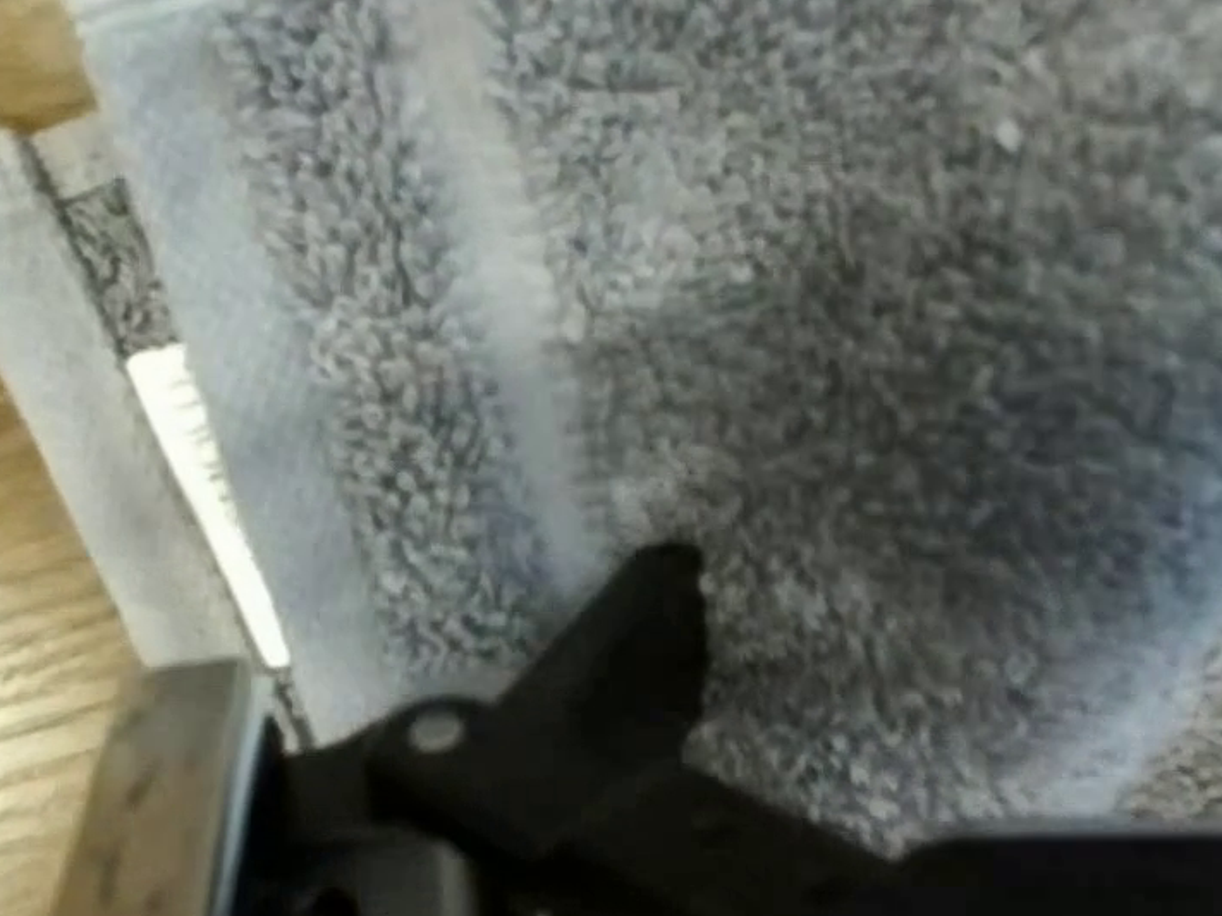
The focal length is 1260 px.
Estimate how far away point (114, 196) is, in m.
0.14
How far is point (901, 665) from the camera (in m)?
0.15
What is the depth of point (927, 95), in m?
0.14
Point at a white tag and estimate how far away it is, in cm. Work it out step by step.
Position in the image: (203, 499)
Edges: (151, 350), (286, 669)
Size in pixels = sqrt((286 - 151)**2 + (669 - 350)**2) = 346 px
Real size ~ 4.2 cm
Depth = focal length * real size / size in pixels = 1260 * 4.2 / 346 = 15.3 cm
